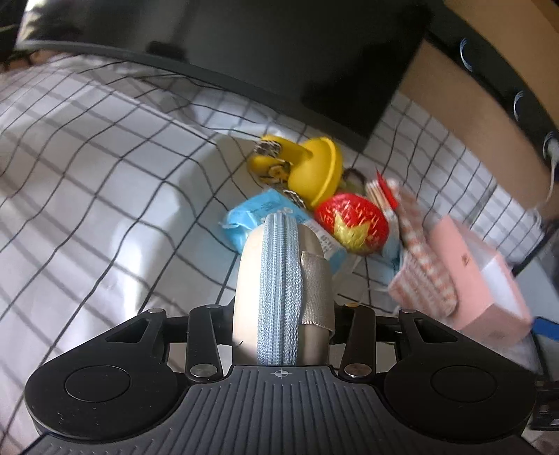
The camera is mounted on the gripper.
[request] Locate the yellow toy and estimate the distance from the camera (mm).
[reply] [307, 168], 280 millimeters
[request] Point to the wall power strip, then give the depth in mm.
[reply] I'd need a view that shows the wall power strip, and this one doesn't.
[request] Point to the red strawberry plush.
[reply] [353, 224]
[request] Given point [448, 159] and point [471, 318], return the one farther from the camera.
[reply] point [448, 159]
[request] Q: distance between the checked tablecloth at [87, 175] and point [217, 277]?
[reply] about 142 millimeters
